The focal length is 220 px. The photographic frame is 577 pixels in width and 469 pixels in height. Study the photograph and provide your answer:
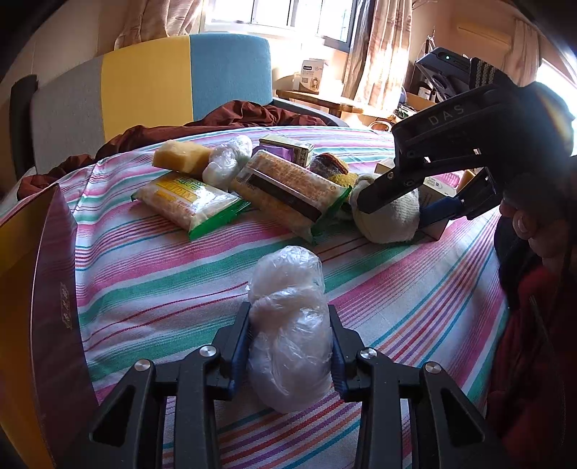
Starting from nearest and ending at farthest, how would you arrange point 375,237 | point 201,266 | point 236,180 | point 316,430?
point 316,430 → point 201,266 → point 375,237 → point 236,180

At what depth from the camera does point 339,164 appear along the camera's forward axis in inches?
7.52

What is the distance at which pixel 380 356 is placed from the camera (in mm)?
72

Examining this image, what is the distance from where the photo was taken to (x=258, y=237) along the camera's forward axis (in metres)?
0.17

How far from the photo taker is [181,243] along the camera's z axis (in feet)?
0.50

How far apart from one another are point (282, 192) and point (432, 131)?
124mm

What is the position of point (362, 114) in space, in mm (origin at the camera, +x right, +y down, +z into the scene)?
(382, -697, 921)

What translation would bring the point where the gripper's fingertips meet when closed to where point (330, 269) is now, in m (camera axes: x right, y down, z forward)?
(0.031, -0.022, 0.024)

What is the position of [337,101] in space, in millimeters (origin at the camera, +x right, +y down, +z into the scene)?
(240, -723, 864)

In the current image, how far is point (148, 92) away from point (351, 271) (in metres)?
0.92

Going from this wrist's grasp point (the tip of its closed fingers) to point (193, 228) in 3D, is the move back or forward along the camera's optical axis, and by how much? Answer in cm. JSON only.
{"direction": "forward", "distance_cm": 2.0}

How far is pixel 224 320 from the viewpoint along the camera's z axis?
11.6 cm

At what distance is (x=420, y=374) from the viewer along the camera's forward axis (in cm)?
6.2

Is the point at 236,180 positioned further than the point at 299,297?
Yes

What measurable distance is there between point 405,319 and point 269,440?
11.2cm

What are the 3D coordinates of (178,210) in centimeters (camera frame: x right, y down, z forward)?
(-8.5, -3.2, 15.6)

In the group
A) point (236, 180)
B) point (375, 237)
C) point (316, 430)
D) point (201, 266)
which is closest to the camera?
point (316, 430)

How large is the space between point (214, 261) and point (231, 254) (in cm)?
1.3

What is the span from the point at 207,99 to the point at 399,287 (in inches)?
36.58

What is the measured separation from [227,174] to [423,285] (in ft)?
0.65

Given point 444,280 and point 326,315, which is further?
point 444,280

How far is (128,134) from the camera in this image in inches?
11.53

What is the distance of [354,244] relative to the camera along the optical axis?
177 mm

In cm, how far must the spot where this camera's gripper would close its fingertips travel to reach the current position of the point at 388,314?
6.7

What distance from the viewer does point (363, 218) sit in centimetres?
15.9

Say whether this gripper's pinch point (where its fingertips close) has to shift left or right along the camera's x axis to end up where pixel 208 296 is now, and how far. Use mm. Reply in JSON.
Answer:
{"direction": "left", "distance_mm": 47}

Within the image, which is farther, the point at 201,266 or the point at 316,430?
the point at 201,266
